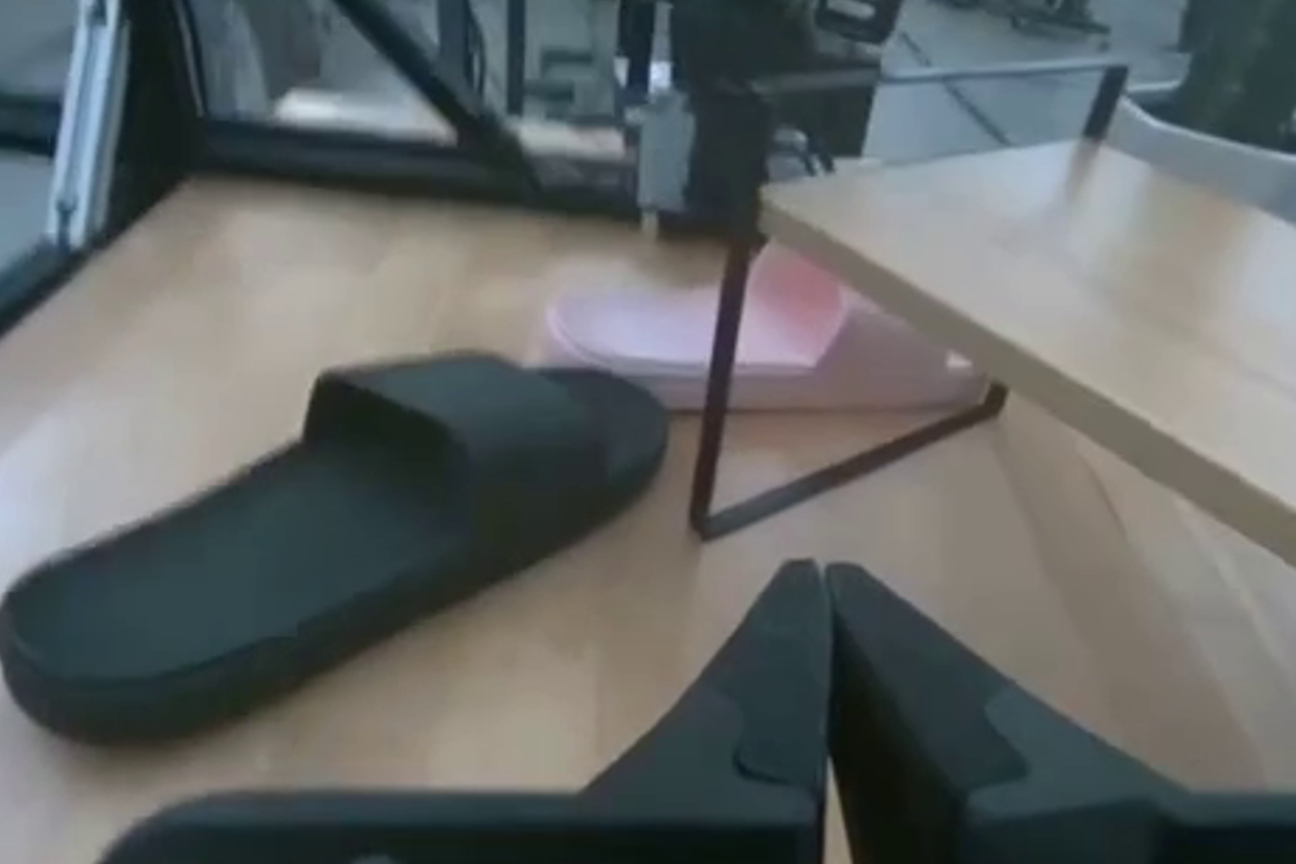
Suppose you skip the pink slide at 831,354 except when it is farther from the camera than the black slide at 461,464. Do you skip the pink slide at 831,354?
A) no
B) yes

A)

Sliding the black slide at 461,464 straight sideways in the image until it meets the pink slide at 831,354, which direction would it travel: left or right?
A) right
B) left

A)

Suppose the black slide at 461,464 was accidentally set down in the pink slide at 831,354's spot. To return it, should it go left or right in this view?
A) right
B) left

B)

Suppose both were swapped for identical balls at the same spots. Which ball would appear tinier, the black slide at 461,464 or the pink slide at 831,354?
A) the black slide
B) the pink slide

B)

